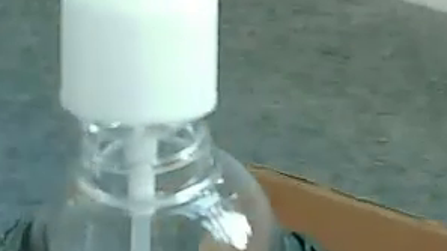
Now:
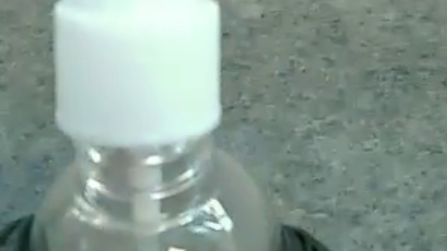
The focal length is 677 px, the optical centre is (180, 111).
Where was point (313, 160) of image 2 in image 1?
[379, 129]
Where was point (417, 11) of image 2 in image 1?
out of view
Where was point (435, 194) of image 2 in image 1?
out of view
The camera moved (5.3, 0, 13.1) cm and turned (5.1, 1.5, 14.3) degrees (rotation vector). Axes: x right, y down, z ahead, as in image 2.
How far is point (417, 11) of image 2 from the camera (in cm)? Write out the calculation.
Match in image 1: out of view, so can't triangulate
Depth: about 27.6 cm
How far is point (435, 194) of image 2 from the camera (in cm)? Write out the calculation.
Match in image 1: out of view, so can't triangulate
Depth: about 21.2 cm
